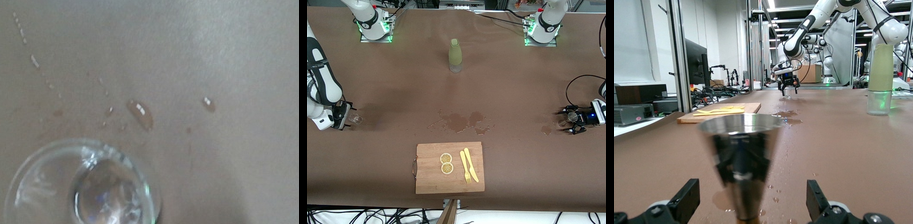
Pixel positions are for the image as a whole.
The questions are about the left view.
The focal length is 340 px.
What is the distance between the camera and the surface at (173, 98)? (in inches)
6.3 in.

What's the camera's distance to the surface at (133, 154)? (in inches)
6.2 in.

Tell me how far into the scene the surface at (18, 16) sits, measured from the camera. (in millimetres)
175 mm.

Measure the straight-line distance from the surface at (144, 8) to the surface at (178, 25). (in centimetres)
1.9 cm.

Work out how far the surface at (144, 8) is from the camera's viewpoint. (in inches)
6.7 in.

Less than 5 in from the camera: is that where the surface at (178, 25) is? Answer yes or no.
No.

